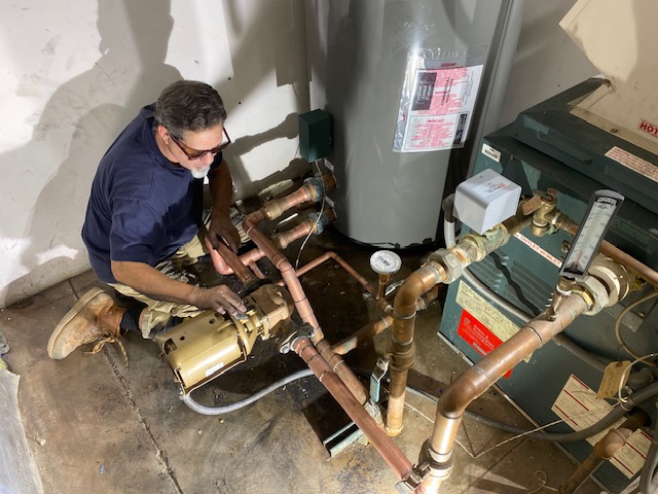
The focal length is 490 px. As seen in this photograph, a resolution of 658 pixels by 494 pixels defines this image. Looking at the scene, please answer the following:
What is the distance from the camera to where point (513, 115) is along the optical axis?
1.85 metres

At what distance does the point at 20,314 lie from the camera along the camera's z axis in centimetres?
183

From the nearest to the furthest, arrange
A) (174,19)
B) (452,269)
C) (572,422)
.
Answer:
1. (452,269)
2. (572,422)
3. (174,19)

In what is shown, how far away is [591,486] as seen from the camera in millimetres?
1347

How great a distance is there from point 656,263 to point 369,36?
90 cm

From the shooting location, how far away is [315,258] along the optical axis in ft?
6.45

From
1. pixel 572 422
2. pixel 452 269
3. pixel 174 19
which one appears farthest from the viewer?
pixel 174 19

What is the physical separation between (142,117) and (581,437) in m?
1.46

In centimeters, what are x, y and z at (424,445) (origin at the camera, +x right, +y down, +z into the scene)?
(18, 38, 94)

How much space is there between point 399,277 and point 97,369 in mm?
1119

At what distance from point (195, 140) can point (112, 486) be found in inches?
39.3

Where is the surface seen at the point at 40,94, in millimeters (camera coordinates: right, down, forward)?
(-870, -461, 1478)

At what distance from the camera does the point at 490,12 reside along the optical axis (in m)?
1.32

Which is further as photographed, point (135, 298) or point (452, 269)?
point (135, 298)

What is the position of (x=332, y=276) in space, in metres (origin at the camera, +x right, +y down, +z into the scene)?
(0.01, 0.11, 1.91)

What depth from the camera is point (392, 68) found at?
138 centimetres

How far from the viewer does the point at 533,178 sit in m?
1.07

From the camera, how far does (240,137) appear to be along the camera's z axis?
200 centimetres

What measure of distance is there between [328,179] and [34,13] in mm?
1003

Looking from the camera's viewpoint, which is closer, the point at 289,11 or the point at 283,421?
the point at 283,421

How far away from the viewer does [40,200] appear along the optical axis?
166cm

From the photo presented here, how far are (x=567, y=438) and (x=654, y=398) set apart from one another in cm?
33
